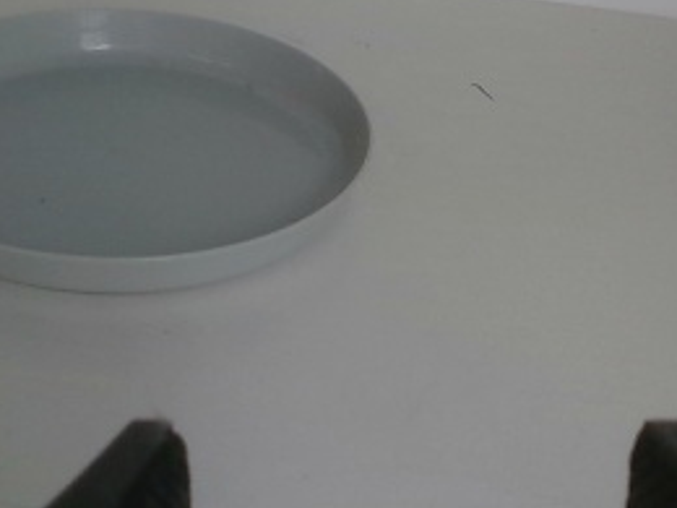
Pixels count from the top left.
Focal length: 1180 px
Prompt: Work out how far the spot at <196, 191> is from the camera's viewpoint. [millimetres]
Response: 429 mm

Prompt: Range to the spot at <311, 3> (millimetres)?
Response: 586 mm

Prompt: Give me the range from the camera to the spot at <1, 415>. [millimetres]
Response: 329 mm

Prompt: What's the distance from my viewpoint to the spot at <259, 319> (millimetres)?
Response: 375 mm

